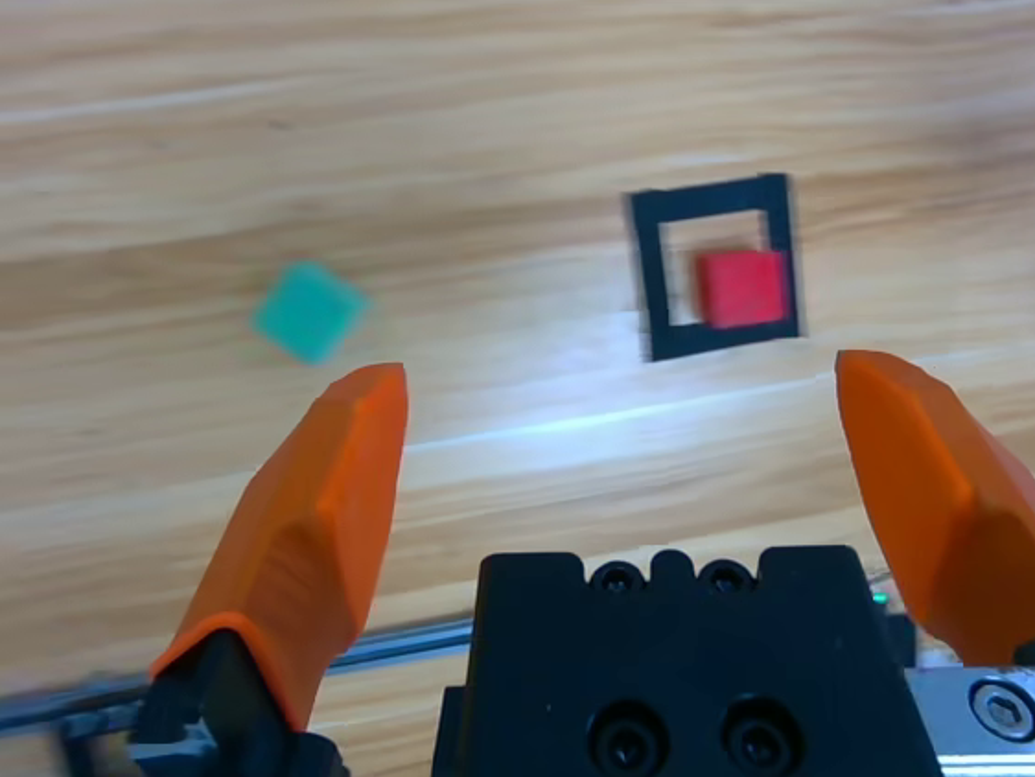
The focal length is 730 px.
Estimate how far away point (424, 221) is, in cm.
41.7
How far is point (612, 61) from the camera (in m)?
0.416
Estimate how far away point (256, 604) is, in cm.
8.4
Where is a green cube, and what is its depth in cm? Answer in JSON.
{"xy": [310, 312], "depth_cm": 38.2}
